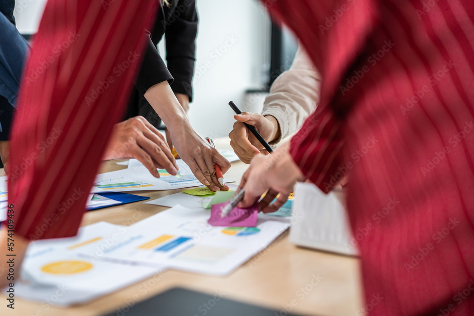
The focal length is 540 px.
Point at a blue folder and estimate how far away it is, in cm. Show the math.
Pixel: (119, 199)
Edges: (87, 209), (149, 196)
Size in pixels = sqrt((149 - 87)^2 + (209 - 196)^2) = 63 px
Physical size ≈ 11.4 cm
Distance from the camera = focal length * physical size / size in pixels = 540 * 11.4 / 63 = 97.7 cm
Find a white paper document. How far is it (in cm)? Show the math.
Pixel: (192, 242)
Edges: (84, 248), (288, 226)
Size in pixels = sqrt((288 - 84)^2 + (248 - 226)^2) = 205 px
Physical size ≈ 28.5 cm
Distance from the camera = focal length * physical size / size in pixels = 540 * 28.5 / 205 = 75.1 cm
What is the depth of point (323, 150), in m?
0.68
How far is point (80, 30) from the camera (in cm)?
65.8
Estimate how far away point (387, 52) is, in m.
0.62
